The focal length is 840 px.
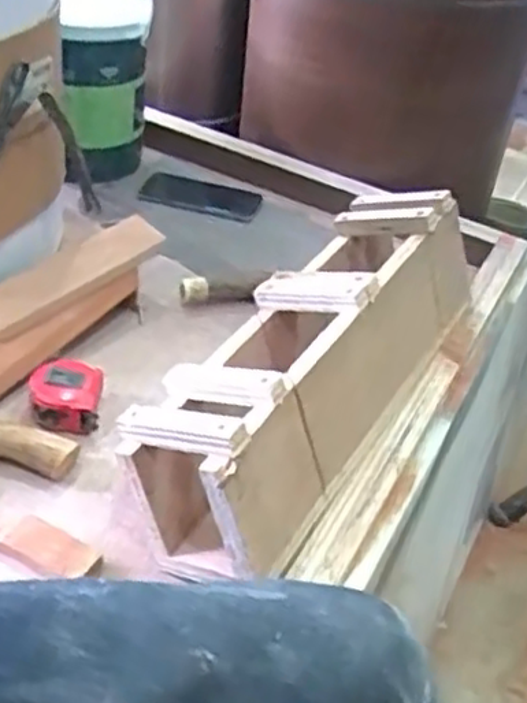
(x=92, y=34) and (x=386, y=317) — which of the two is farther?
(x=92, y=34)

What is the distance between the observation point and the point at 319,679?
420 millimetres

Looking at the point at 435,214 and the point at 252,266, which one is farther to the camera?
the point at 252,266

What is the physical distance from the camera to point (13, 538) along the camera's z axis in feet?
2.170

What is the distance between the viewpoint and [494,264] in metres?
0.999

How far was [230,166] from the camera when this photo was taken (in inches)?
45.48

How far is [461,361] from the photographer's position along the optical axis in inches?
33.06

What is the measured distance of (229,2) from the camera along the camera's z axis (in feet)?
3.898

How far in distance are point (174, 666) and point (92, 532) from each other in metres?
0.292

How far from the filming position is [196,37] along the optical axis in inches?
48.91

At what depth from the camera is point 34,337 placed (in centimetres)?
80.7

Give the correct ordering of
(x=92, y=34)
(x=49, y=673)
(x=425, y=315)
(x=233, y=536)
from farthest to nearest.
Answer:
(x=92, y=34) → (x=425, y=315) → (x=233, y=536) → (x=49, y=673)

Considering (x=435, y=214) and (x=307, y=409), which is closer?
(x=307, y=409)

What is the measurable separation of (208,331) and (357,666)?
500 millimetres

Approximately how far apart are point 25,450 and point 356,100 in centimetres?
73.8

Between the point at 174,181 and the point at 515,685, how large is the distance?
0.749 meters

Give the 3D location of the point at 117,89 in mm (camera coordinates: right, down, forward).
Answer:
(-184, -329, 1030)

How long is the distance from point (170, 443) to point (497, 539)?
0.727 metres

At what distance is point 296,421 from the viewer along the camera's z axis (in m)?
0.636

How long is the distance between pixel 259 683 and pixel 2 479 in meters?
0.370

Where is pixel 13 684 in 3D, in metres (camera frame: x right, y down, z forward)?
(-0.118, 0.157, 0.409)

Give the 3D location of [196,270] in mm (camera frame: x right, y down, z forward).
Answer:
(-81, -98, 1003)

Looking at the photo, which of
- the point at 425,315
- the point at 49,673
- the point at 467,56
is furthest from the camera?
the point at 467,56
